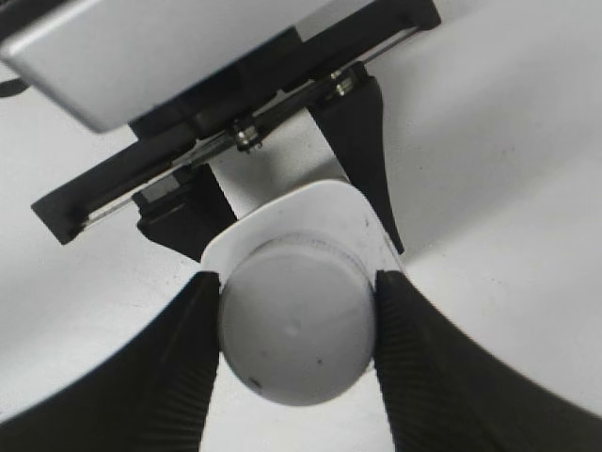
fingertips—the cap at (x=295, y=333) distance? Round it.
about 2 centimeters
